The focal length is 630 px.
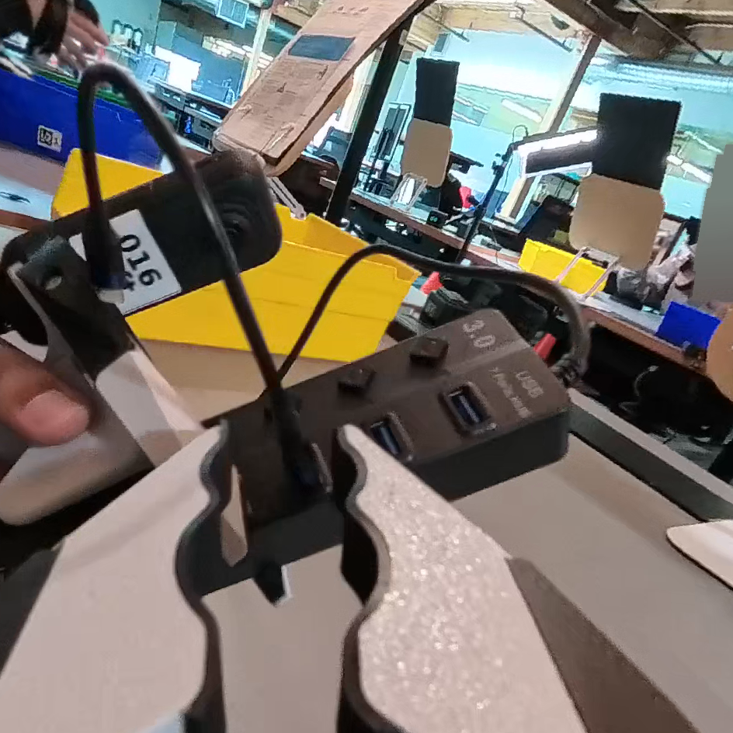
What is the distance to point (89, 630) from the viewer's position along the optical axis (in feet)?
0.234

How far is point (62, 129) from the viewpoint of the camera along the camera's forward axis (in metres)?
1.116

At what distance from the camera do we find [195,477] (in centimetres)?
10.6

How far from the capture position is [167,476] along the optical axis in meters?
0.106

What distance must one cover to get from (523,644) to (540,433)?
0.089 metres

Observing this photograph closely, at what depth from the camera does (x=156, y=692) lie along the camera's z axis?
0.064 m

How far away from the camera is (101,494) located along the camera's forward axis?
0.527 ft

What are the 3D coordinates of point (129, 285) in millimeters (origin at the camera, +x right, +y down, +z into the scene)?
(-102, -31, 262)

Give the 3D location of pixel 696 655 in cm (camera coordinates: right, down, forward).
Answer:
(19.2, 17.6, 37.4)

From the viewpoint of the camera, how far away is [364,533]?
0.099 metres

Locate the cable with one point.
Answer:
[299,448]

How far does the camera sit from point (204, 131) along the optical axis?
202.73 inches
